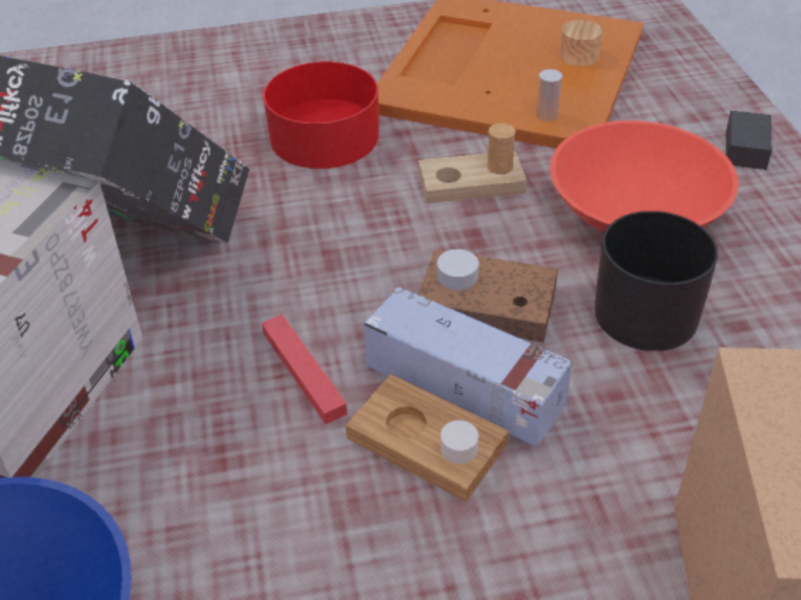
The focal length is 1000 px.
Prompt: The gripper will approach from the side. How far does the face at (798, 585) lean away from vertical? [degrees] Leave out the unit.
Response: 2

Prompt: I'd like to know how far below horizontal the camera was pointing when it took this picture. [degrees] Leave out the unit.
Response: 44

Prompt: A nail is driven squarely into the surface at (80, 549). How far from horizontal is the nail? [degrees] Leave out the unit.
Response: 36

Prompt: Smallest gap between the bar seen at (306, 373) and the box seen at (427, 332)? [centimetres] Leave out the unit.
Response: 2.4

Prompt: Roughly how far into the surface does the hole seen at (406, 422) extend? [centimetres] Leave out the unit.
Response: 0.6

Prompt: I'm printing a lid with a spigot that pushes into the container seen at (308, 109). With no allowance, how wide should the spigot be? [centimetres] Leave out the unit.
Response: 7.3

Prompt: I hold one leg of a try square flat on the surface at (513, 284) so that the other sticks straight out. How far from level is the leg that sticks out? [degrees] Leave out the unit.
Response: 90

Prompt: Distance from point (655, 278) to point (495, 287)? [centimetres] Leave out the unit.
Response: 9.3

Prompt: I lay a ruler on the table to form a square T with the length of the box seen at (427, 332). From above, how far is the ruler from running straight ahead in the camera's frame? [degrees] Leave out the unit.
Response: 33

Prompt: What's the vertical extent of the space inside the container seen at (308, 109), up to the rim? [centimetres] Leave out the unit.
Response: 2.9

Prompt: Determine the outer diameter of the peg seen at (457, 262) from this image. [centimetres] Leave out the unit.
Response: 2.2

